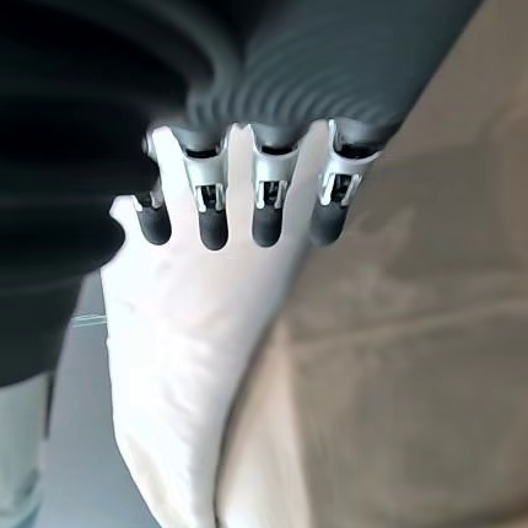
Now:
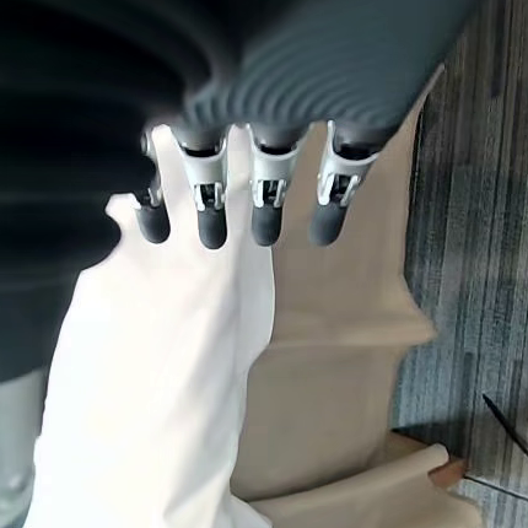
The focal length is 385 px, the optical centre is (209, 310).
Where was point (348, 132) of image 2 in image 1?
on the gripper
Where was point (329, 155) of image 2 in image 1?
on the gripper
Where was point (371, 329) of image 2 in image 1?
out of view
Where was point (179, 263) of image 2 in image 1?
hidden
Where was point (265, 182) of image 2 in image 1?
on the gripper
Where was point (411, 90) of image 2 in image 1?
on the gripper
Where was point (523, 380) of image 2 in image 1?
out of view
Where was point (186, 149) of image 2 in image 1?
on the gripper
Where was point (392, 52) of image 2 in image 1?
on the gripper
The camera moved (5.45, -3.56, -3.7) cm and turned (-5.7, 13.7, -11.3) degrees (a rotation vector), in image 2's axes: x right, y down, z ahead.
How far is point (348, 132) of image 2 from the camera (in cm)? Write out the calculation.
In image 1: it moves with the camera, so can't triangulate
Depth ≈ 10.0 cm
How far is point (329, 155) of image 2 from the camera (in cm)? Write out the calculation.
In image 1: it moves with the camera, so can't triangulate
Depth ≈ 12.6 cm
